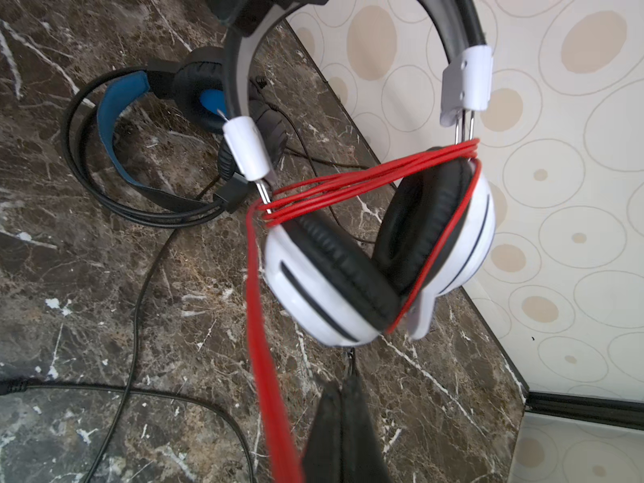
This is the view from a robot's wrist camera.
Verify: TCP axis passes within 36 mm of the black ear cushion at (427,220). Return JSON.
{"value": false}
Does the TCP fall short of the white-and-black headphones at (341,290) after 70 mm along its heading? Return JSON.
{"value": false}
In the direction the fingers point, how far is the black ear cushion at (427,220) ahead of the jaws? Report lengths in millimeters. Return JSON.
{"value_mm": 81}
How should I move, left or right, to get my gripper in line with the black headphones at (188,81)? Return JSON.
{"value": "left"}
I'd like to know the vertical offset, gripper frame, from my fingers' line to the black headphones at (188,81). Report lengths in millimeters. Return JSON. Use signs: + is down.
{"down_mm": -98}
